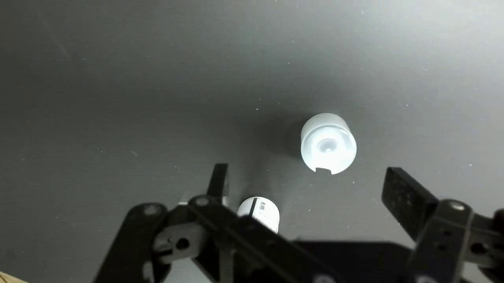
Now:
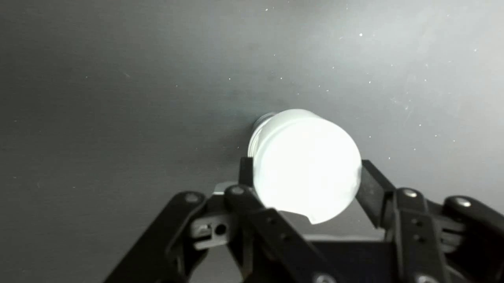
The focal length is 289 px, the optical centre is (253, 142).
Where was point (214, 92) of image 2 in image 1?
[208, 173]
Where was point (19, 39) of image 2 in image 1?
[47, 116]
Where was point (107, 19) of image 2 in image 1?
[115, 105]
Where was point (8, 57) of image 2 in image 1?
[39, 129]
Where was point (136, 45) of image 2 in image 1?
[140, 129]
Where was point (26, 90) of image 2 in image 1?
[57, 156]
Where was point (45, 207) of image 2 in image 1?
[80, 240]
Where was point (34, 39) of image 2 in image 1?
[58, 117]
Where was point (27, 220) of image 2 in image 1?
[69, 246]
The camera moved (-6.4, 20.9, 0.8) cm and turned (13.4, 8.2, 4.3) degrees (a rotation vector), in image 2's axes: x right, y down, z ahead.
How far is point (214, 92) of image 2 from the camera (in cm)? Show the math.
In image 1: (208, 173)
Lens distortion: small
Corrected for the turn = (208, 173) rotated by (-13.4, -8.2, -4.3) degrees = (166, 252)
Parallax in y = 252 − 92 = 160 px
Pixels from centre = 252 − 142 = 110 px
Depth = (focal length × move down − pixels from centre × move ahead) ÷ parallax = (289 × 20.9 − 110 × 0.8) ÷ 160 = (6040.1 − 88) ÷ 160 = 5952.1 ÷ 160 = 37.2 cm
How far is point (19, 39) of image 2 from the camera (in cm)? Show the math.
In image 1: (47, 116)
Lens distortion: small
Corrected for the turn = (47, 116) rotated by (-13.4, -8.2, -4.3) degrees = (-25, 205)
Parallax in y = 205 − 39 = 166 px
Pixels from centre = 205 − 142 = 63 px
Depth = (focal length × move down − pixels from centre × move ahead) ÷ parallax = (289 × 20.9 − 63 × 0.8) ÷ 166 = (6040.1 − 50.4) ÷ 166 = 5989.7 ÷ 166 = 36.1 cm
